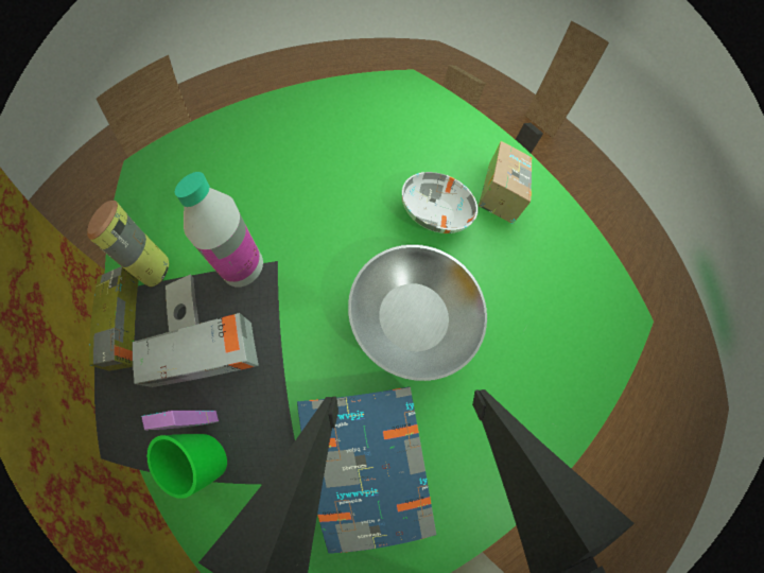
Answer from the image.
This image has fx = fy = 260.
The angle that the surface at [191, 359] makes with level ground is 0°.
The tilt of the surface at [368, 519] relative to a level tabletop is 0°.
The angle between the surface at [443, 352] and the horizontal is 40°.
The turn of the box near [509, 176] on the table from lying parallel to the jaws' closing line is 65°.
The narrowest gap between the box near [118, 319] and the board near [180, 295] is 3in.
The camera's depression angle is 65°.
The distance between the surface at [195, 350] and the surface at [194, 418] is 3in.
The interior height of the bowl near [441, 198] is 1in.
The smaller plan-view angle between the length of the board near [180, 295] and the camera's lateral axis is 65°.
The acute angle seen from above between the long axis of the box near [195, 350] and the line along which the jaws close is 17°.
